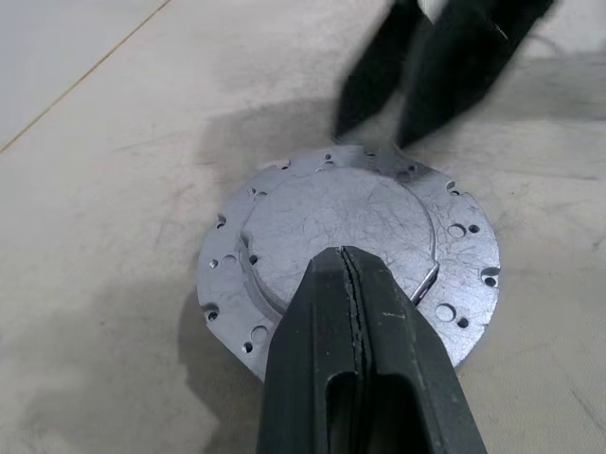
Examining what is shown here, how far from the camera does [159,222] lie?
0.176m

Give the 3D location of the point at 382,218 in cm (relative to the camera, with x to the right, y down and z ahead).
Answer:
(2.5, -0.4, 11.9)

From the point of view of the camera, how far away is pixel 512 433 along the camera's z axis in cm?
11.0

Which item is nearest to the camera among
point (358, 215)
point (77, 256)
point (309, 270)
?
point (309, 270)

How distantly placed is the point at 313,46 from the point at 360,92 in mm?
113

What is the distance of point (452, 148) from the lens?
0.181 metres

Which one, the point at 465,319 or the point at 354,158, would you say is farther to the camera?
the point at 354,158

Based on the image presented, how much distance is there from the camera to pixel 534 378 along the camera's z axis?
11.8cm

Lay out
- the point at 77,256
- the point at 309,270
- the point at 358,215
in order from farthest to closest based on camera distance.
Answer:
the point at 77,256 > the point at 358,215 > the point at 309,270

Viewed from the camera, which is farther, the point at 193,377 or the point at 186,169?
the point at 186,169

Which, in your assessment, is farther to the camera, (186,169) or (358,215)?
(186,169)

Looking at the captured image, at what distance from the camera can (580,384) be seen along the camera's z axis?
0.381 feet

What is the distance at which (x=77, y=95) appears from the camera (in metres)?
0.258

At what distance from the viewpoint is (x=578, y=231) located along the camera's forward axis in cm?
15.1

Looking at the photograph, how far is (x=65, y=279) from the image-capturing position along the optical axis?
0.165m

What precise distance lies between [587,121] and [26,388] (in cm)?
27.7

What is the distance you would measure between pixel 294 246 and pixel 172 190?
9.9cm

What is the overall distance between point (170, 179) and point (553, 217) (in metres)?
0.180

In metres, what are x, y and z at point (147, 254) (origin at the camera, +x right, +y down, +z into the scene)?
(-0.070, 0.011, 0.166)

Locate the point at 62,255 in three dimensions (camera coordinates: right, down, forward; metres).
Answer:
(-0.113, 0.012, 0.173)

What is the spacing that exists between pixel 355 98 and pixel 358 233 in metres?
0.077

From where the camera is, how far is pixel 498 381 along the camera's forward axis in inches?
4.68

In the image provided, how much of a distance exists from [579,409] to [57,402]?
0.575 feet
